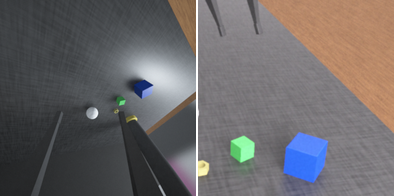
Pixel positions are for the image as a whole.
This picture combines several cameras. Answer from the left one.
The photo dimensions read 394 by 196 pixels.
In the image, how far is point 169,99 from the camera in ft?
1.62

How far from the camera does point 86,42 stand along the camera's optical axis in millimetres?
172

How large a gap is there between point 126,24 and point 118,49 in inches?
1.91

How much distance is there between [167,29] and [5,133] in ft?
1.85

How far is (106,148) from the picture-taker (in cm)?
64.5

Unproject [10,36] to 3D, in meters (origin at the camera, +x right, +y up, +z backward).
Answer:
(-0.145, 0.103, -0.133)

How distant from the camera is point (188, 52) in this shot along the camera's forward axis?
0.951 ft

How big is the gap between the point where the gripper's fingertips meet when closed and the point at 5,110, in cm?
23.9

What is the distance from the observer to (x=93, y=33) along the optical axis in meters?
0.17

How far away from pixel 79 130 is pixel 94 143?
0.23 m

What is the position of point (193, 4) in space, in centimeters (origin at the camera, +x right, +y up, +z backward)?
(110.7, 108.2, -92.8)

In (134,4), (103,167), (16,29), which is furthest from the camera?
(103,167)

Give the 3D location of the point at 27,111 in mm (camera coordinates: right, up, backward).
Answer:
(-202, -40, -230)

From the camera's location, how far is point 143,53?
0.23 meters

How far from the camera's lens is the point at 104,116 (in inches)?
14.87

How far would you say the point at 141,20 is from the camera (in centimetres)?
18.0

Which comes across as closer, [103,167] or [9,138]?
[9,138]

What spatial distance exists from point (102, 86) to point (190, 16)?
5.531 ft

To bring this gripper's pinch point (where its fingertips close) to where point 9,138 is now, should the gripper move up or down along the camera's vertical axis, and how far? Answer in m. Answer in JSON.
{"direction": "down", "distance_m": 0.115}

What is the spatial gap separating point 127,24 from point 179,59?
0.27 meters

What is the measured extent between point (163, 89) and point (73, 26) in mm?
452

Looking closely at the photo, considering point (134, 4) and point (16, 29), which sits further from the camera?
point (134, 4)

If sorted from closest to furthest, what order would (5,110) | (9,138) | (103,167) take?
(5,110) → (9,138) → (103,167)

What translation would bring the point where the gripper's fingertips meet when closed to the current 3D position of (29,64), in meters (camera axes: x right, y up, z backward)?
(-0.128, 0.092, -0.032)

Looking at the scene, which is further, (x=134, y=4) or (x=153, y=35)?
(x=153, y=35)

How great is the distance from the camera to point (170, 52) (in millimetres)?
265

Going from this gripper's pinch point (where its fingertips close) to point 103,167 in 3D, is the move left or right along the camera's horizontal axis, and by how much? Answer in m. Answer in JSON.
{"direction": "right", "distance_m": 0.050}
